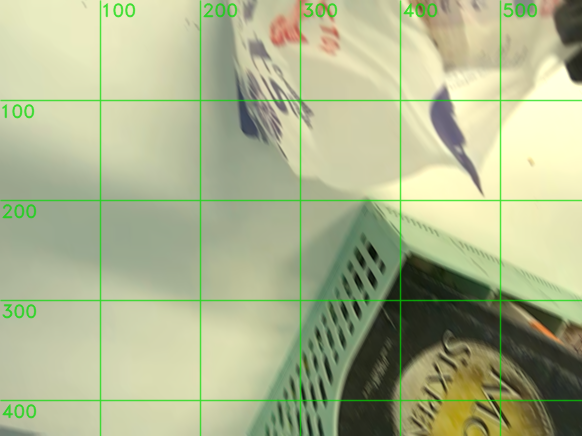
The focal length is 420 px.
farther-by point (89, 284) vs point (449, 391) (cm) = 9
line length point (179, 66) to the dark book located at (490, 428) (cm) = 30
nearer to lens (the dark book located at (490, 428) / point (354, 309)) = dark book located at (490, 428)
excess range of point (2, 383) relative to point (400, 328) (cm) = 7
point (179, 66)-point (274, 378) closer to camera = point (179, 66)
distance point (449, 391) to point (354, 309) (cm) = 8
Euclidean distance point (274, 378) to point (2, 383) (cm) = 21
